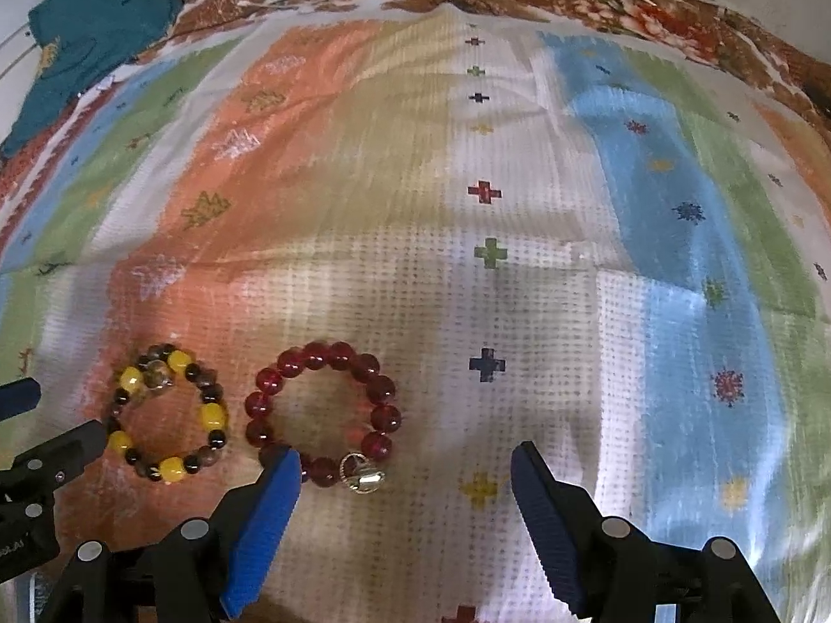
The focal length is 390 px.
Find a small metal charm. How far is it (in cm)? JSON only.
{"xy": [357, 473], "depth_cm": 16.1}
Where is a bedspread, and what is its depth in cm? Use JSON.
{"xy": [606, 230], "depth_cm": 20.4}
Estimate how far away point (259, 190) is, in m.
0.23
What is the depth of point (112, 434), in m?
0.17
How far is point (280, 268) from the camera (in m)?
0.19
